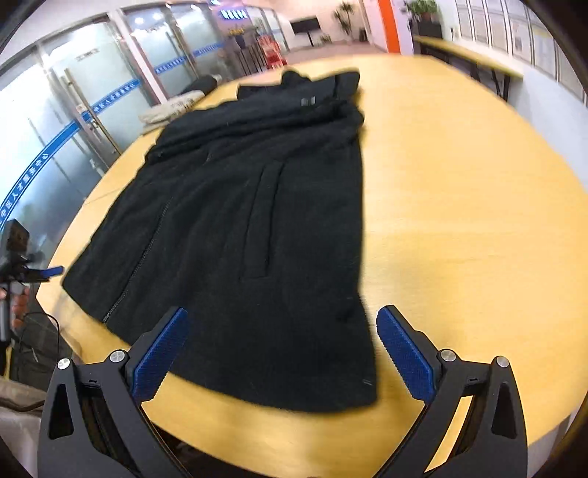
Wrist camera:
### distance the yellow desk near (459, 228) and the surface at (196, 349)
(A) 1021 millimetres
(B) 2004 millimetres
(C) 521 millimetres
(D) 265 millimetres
D

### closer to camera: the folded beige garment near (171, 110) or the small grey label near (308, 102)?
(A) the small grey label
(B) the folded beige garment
A

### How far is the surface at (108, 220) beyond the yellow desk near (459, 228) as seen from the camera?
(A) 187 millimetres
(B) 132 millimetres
A

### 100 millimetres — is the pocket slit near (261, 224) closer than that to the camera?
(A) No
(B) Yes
A

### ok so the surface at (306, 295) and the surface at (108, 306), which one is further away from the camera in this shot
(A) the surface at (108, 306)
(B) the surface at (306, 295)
A

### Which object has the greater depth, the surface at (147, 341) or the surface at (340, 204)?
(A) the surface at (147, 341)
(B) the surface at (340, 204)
B

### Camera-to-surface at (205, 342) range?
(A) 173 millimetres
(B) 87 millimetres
A

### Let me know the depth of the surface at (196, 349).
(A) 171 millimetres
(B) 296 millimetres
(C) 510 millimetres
A

